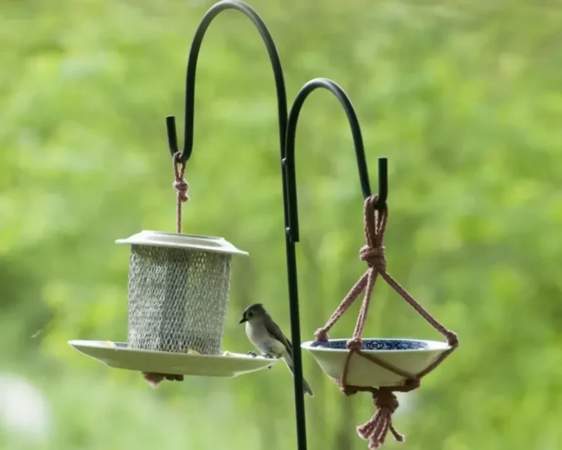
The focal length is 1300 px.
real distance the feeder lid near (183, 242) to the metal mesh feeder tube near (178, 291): 0.11 m
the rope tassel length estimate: 0.08 m
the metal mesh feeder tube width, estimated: 0.14 m
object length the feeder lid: 0.18 m
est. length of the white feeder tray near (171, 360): 0.26 m
